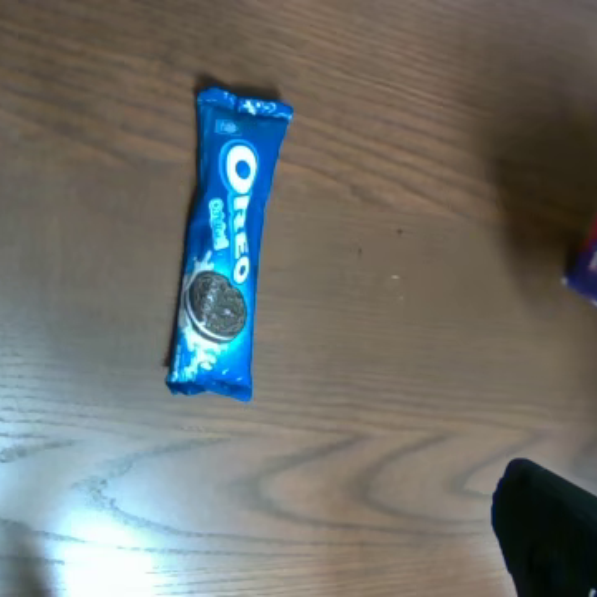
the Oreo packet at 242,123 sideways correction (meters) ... right 0.005
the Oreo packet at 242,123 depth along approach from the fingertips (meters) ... 0.286
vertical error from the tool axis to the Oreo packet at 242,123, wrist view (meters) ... up 0.022
